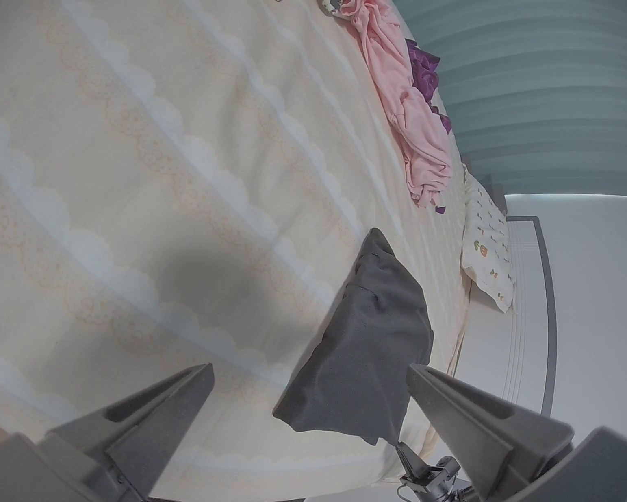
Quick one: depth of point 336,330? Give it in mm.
Its depth is about 156 mm.
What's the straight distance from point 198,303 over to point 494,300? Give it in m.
I get 1.171 m.
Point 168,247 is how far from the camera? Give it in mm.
Point 168,247 sits about 94 mm away.
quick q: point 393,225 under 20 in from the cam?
Yes
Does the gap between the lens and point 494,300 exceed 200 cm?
No
